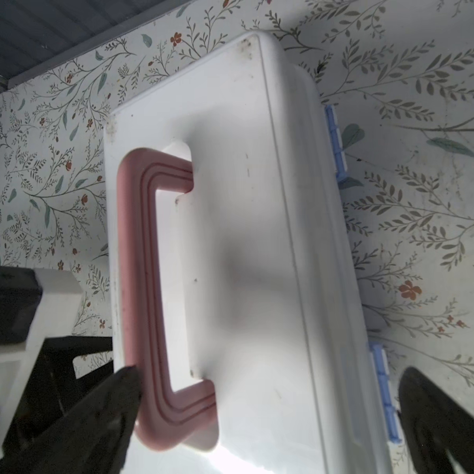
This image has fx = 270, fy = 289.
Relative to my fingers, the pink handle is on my left.
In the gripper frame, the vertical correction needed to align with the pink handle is 1 inch down.
